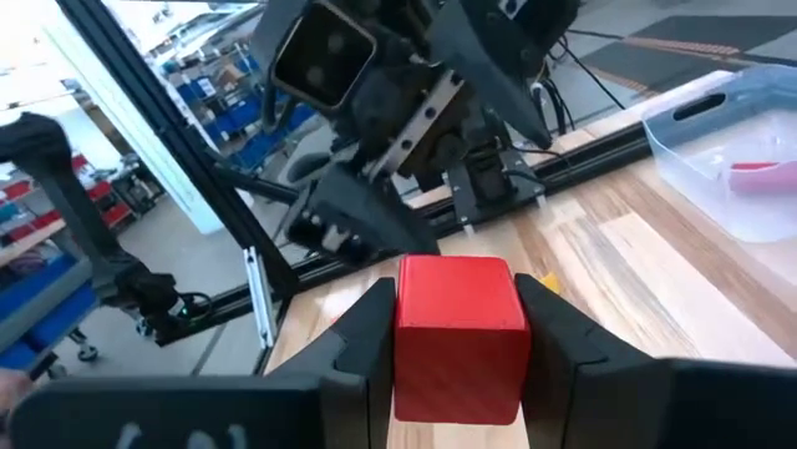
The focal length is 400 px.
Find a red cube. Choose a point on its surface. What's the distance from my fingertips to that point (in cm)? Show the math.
Where the fingertips would meet: pixel (442, 295), depth ≈ 10.9 cm
Red cube: pixel (455, 336), depth ≈ 7.9 cm
Forward = object depth - fingertip depth = 7.9 - 10.9 = -3.0 cm
Right of the fingertips ≈ 0.0 cm
Down from the fingertips ≈ 0.3 cm
Total distance = √(forward² + right² + down²) = √((-3.0)² + 0.0² + 0.3²) = 3.0 cm
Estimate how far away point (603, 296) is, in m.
0.382
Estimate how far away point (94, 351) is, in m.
3.098
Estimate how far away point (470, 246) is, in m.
0.548
